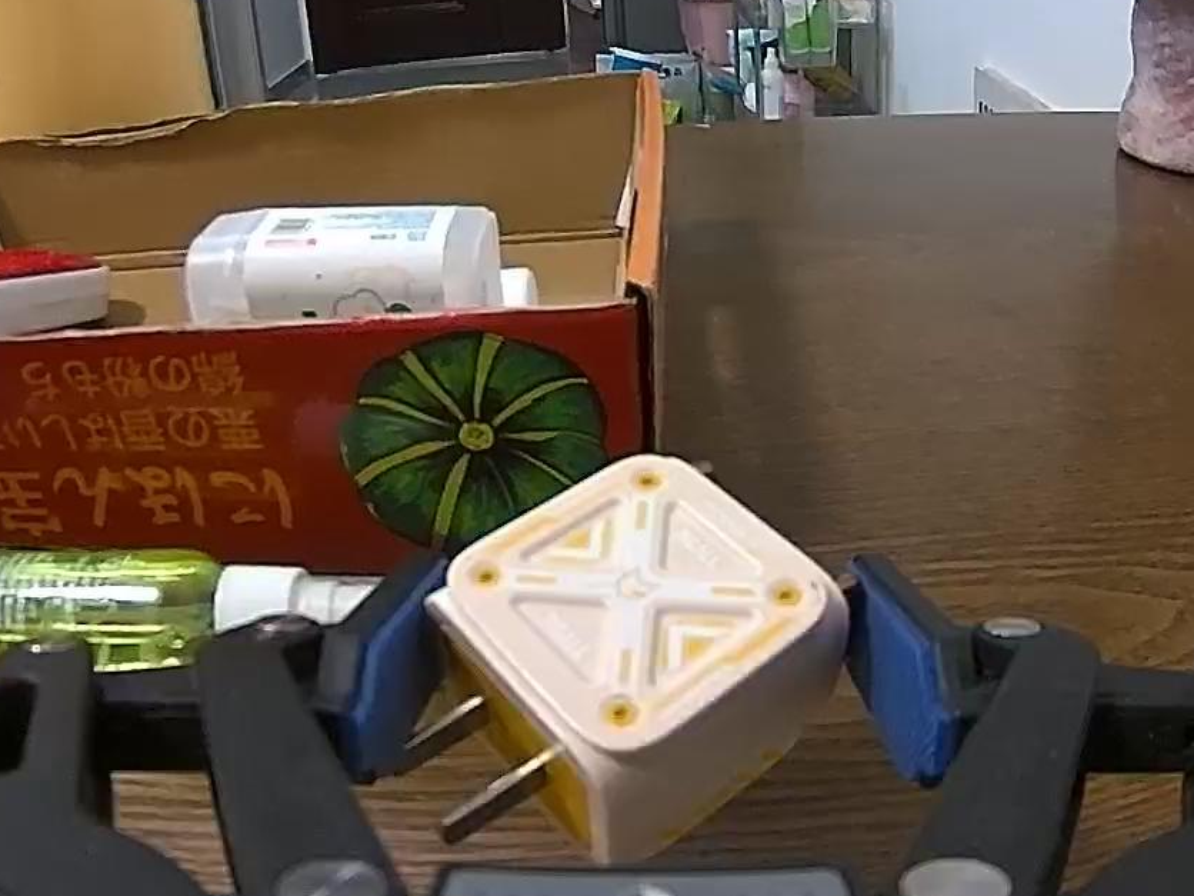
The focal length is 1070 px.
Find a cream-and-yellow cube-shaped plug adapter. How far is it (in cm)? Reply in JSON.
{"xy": [640, 632], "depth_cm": 11.6}
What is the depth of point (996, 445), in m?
0.286
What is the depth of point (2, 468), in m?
0.231
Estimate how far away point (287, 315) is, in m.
0.272
